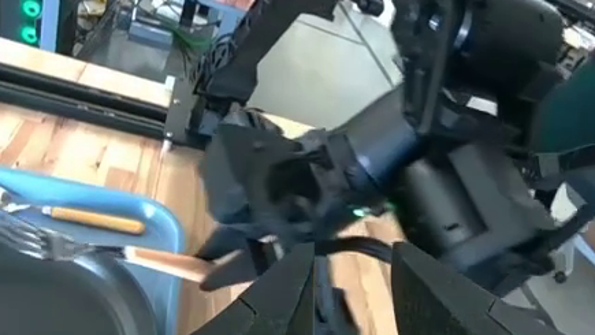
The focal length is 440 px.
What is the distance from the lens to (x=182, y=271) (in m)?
0.327

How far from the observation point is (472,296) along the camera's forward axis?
73 mm

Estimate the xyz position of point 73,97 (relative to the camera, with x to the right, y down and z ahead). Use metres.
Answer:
(-0.337, -0.104, 0.685)

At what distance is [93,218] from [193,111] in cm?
26.3

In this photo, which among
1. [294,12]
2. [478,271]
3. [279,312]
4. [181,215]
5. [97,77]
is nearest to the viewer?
[279,312]

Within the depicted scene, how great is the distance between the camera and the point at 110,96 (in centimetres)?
70.7

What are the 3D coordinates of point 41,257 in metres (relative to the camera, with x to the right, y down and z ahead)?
(-0.239, 0.085, 0.419)

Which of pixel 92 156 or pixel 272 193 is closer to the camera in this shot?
pixel 272 193

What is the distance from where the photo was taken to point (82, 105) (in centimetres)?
66.9

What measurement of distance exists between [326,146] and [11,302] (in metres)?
0.331

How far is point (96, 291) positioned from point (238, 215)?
10.30 inches

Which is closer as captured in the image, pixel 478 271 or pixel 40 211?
pixel 478 271

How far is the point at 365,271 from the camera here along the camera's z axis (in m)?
0.621

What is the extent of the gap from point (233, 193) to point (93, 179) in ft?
1.348

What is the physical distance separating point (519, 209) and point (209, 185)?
15.5 cm

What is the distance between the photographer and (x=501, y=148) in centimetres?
22.9

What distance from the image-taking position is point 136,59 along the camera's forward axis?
2.550 meters

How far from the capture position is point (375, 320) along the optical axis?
1.799ft

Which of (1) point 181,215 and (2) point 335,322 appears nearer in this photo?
(2) point 335,322

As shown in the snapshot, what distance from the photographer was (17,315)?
0.392 m

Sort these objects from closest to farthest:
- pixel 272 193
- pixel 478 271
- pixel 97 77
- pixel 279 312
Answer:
pixel 279 312
pixel 478 271
pixel 272 193
pixel 97 77

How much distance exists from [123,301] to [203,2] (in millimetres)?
1407

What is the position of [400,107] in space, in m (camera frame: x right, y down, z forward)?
(0.056, -0.032, 0.239)
